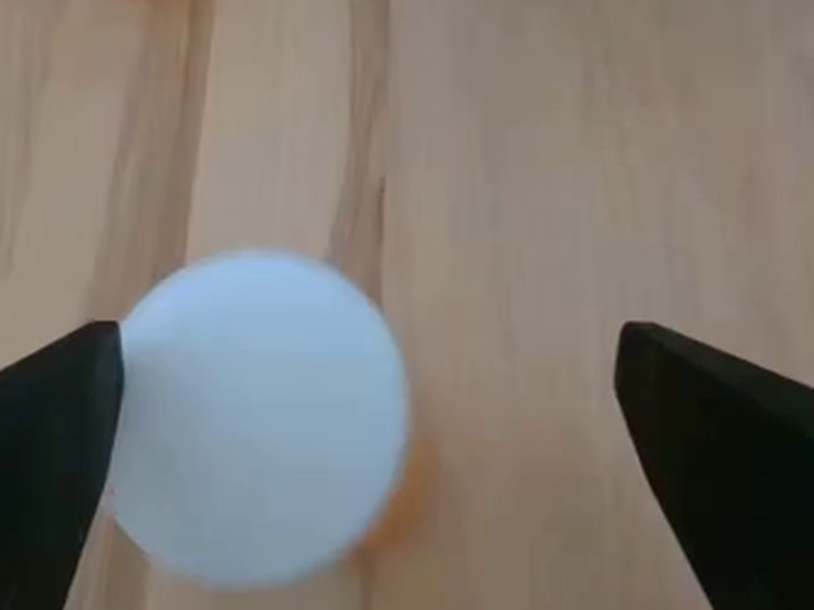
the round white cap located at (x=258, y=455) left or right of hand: left
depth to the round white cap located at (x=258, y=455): 104mm
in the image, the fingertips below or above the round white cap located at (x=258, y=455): above
